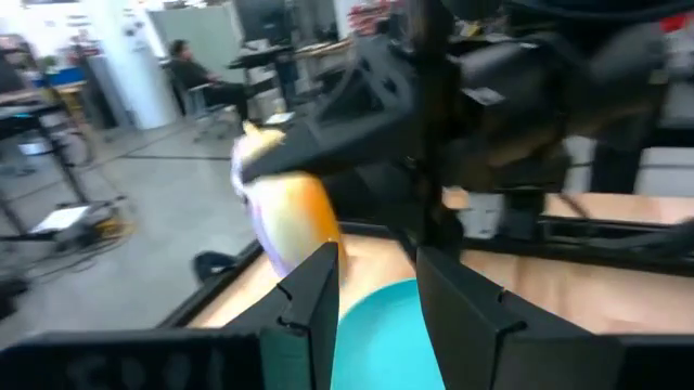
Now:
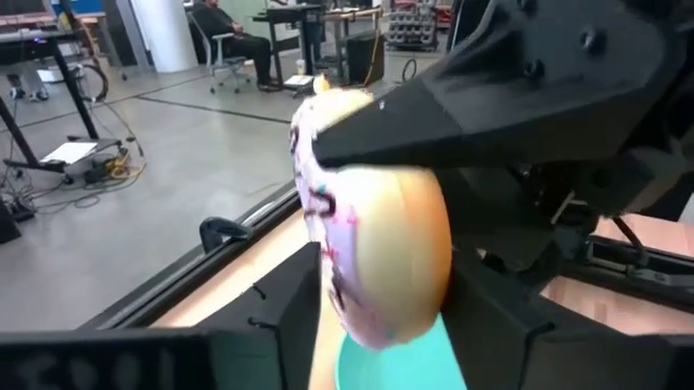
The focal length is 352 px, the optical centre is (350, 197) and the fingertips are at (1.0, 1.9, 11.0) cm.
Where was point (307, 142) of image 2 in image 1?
[236, 172]
